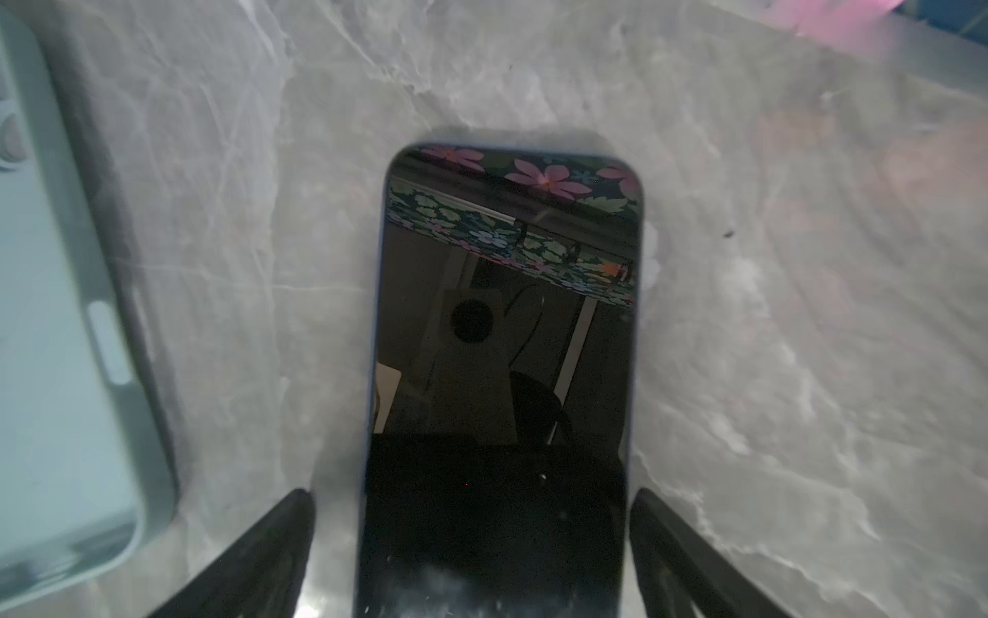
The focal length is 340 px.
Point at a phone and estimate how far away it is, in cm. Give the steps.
Position in the image: (492, 531)
Edge pixels: (374, 378), (630, 397)
Apparent span = sqrt((630 - 374)**2 + (397 - 378)**2) = 257 px
Real span ~ 7.6 cm
Distance = focal length * real span / apparent span = 340 * 7.6 / 257 = 10.1 cm
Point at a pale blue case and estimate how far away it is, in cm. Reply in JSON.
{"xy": [87, 487], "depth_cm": 9.9}
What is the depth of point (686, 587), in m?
0.072
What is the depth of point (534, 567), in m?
0.093
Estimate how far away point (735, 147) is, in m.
0.110
